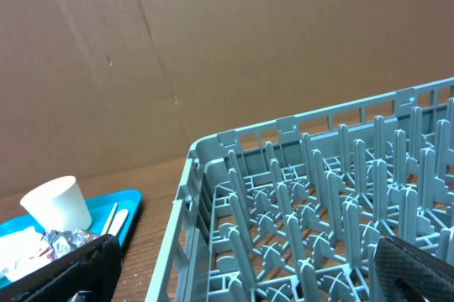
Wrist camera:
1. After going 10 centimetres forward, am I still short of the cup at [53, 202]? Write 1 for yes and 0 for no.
1
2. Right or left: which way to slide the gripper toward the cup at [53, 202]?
left
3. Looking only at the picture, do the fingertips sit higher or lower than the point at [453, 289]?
higher
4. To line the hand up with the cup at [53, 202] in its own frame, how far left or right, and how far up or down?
28.1 centimetres left / 15.9 centimetres down
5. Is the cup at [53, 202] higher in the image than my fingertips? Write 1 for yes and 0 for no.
1
